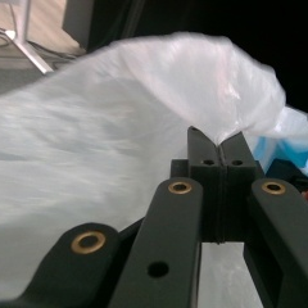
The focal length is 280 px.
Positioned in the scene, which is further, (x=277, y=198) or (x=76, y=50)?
(x=76, y=50)

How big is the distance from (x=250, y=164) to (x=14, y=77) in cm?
181.4

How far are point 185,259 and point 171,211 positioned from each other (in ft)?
0.05

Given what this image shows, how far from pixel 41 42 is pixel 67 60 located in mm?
241

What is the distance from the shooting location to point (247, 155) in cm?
9.1

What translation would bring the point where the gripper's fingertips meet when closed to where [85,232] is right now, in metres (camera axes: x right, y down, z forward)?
(-0.035, 0.022, -0.042)

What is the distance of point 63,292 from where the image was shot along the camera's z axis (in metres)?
0.05

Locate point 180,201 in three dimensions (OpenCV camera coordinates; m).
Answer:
(0.007, 0.012, 0.072)

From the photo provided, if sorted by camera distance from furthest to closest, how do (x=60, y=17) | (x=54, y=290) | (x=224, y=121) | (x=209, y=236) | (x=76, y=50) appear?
(x=60, y=17) → (x=76, y=50) → (x=224, y=121) → (x=209, y=236) → (x=54, y=290)

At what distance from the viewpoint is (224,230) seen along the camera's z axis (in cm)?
9.0

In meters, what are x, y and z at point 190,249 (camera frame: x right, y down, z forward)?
(0.008, 0.019, 0.056)

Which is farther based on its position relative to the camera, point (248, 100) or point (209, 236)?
point (248, 100)

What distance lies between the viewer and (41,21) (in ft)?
7.60

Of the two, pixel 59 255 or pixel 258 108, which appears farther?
pixel 258 108

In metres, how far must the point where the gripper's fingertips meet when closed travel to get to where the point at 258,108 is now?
0.04

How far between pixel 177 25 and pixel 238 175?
145.0 centimetres

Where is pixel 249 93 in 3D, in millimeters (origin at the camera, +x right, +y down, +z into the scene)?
(45, -29, 127)

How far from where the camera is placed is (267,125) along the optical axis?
0.12 metres

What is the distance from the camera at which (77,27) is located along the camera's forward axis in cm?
186.1

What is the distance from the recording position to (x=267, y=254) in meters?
0.07

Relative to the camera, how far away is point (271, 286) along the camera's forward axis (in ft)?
0.21

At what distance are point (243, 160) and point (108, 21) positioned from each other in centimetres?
176.7

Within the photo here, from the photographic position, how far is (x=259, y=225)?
0.07 metres

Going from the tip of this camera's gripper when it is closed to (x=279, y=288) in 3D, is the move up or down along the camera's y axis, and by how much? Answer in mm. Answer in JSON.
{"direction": "down", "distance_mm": 37}

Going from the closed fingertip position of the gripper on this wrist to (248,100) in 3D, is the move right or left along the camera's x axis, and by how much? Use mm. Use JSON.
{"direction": "right", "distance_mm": 23}

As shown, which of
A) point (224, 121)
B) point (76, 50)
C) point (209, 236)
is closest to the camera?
point (209, 236)

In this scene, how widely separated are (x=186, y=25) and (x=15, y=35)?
45.40 inches
